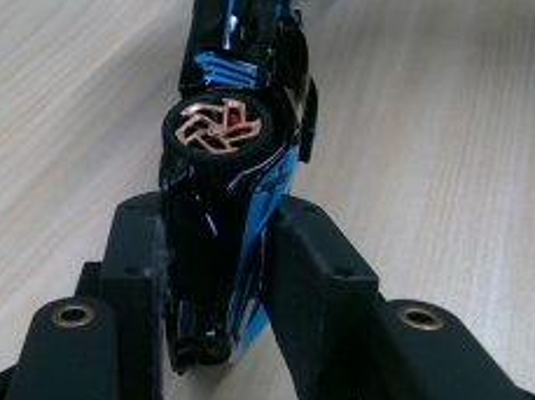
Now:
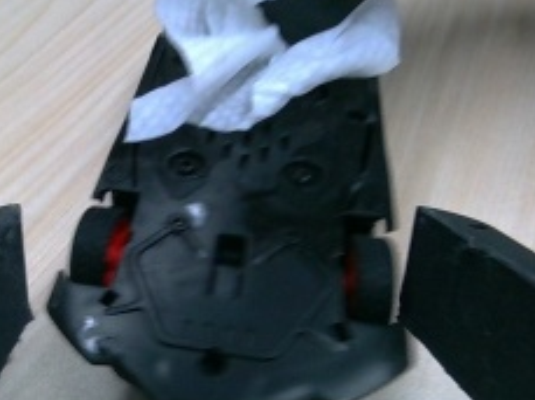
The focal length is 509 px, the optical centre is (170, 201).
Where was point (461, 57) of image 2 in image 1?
[378, 73]
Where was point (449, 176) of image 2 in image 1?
[366, 177]
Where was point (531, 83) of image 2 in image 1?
[437, 95]
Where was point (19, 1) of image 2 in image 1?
out of view
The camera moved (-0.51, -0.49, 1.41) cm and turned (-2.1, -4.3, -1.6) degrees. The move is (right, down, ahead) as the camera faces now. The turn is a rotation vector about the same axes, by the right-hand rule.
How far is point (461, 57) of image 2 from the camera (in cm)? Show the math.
In image 1: (378, 73)
Lens distortion: small
Without the rotation = (378, 73) rotated by (2.1, 4.3, 1.6) degrees = (430, 55)
Shift in x = 430 - 461 = -31 px
Pixels from centre = 430 - 170 = 260 px
Depth = (focal length * move right - pixels from centre * move ahead) / shift = (509 * (-0.51) - 260 * 1.41) / (-31) = (-259.59 - 366.6) / (-31) = -626.19 / (-31) = 20.2 cm
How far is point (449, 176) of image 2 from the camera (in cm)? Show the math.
In image 1: (366, 177)
Lens distortion: small
Without the rotation = (366, 177) rotated by (2.1, 4.3, 1.6) degrees = (413, 163)
Shift in x = 413 - 449 = -36 px
Pixels from centre = 413 - 170 = 243 px
Depth = (focal length * move right - pixels from centre * move ahead) / shift = (509 * (-0.51) - 243 * 1.41) / (-36) = (-259.59 - 342.63) / (-36) = -602.22 / (-36) = 16.7 cm
